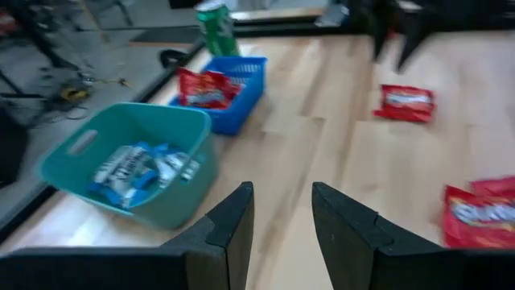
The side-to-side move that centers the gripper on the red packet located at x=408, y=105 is 19.3 cm to the right.
